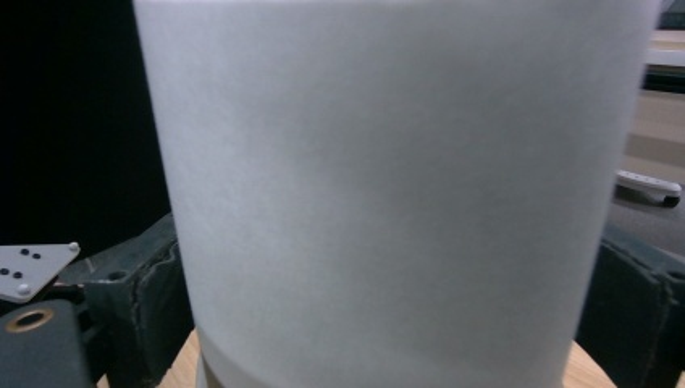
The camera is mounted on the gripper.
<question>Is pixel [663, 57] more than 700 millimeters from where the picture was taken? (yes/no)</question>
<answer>Yes.</answer>
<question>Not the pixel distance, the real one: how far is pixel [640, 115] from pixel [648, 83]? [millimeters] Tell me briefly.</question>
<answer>The distance from pixel [640, 115] to pixel [648, 83] is 437 millimeters.</answer>
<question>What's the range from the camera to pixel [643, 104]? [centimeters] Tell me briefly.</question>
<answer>Along the camera's viewing axis, pixel [643, 104] is 112.5 centimeters out.</answer>
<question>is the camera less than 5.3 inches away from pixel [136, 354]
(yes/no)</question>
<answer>Yes.</answer>
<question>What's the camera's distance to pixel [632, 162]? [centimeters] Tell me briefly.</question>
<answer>In this image, the depth of pixel [632, 162] is roughly 119.8 centimeters.</answer>
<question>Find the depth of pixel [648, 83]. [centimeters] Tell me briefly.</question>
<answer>The z-distance from the camera to pixel [648, 83] is 80.2 centimeters.</answer>
